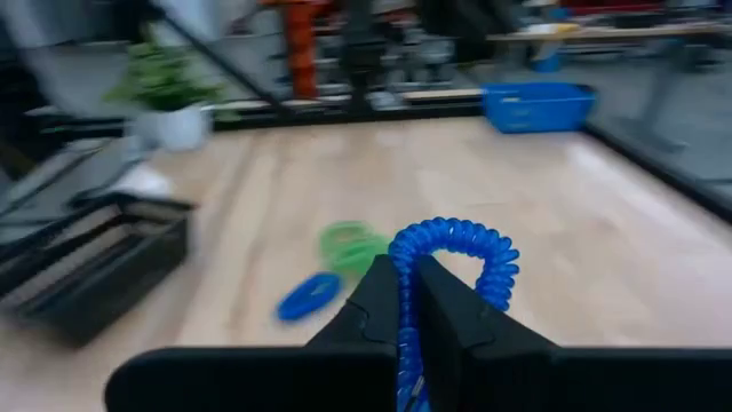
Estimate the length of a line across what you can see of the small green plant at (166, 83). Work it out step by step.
Actual size ≈ 10.3 cm
Edge pixels: (160, 110), (174, 48)
Size in the image = √((174 − 160)² + (110 − 48)²) = 64 px
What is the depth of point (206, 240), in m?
0.394
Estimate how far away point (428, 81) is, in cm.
226.9
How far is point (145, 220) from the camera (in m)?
0.387
